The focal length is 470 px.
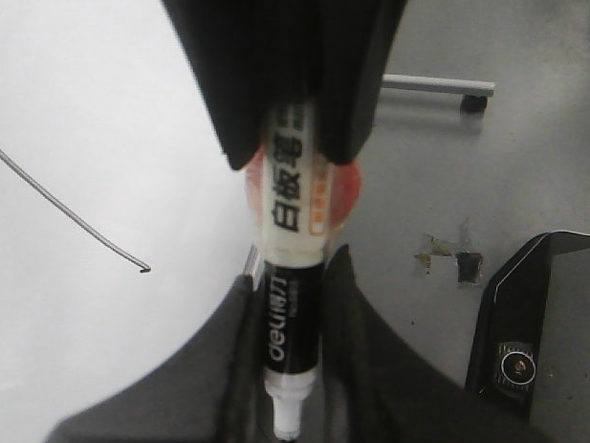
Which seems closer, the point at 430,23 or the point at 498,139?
the point at 498,139

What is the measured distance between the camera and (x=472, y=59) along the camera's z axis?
1.17 m

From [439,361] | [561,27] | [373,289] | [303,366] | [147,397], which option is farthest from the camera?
[561,27]

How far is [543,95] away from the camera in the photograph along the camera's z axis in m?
1.08

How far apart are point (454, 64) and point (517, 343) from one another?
27.91 inches

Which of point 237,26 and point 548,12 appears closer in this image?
point 237,26

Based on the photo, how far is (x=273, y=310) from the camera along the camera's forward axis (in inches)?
4.33

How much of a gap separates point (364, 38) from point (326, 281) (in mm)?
59

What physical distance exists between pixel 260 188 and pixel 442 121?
44.10 inches

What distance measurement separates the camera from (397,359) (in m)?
0.08

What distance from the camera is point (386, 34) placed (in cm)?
7.7

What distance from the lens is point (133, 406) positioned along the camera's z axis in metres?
0.07

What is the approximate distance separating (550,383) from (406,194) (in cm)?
51.0

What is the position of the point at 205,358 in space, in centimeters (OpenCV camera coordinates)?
(-1.5, 2.3, 8.1)

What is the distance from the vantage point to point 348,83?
0.08 m

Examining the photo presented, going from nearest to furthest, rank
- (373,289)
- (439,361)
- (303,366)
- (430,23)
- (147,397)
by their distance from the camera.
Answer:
(147,397) → (303,366) → (439,361) → (373,289) → (430,23)

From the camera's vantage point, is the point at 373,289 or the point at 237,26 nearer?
the point at 237,26

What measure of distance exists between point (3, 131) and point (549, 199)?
3.356ft

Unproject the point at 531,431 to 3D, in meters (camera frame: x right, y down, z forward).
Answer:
(0.031, 0.028, 0.063)

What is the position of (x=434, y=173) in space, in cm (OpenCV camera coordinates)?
(32.5, -11.2, 109.1)

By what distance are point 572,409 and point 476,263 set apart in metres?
0.42

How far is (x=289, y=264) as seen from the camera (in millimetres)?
106

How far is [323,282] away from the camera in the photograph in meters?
0.11
